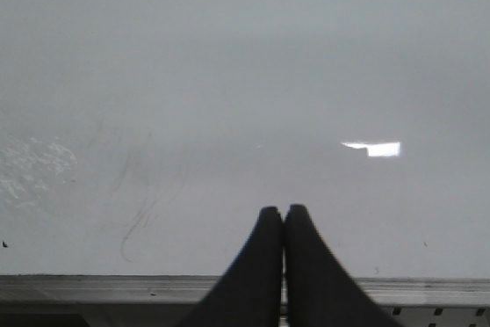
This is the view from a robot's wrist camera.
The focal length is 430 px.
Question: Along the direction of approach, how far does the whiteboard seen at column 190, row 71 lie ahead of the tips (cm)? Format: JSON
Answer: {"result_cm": 20.1}

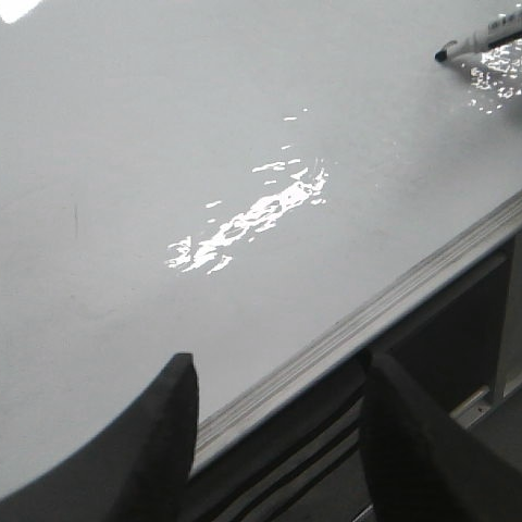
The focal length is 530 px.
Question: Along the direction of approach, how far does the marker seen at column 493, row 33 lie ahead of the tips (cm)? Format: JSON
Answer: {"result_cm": 21.7}

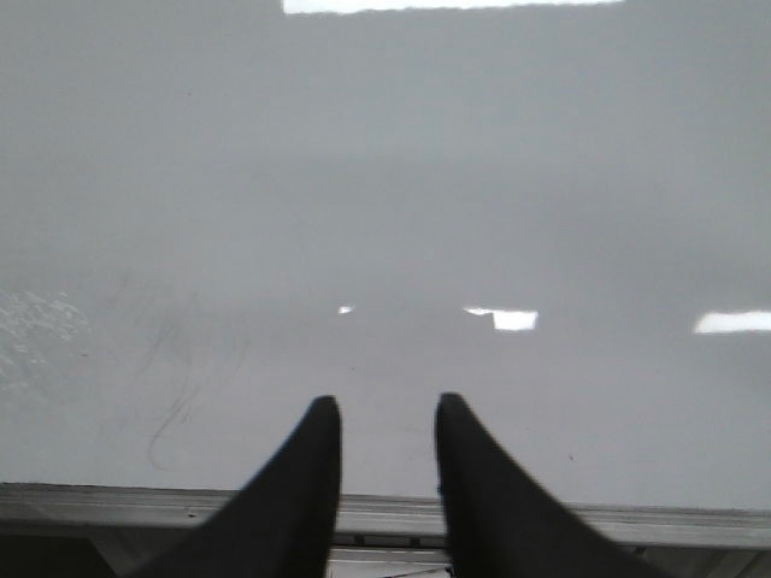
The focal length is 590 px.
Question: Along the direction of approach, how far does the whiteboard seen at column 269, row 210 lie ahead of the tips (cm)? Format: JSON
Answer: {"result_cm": 19.7}

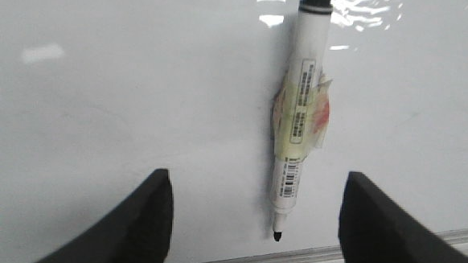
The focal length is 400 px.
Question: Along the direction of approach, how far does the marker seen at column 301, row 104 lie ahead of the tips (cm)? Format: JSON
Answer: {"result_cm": 7.8}

